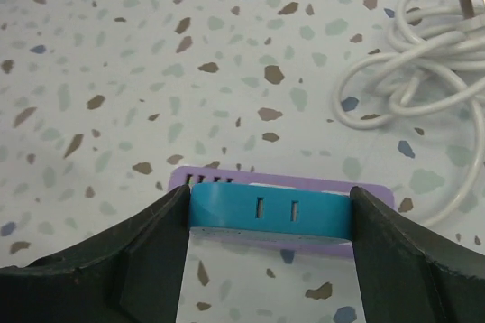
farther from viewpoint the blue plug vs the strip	The strip.
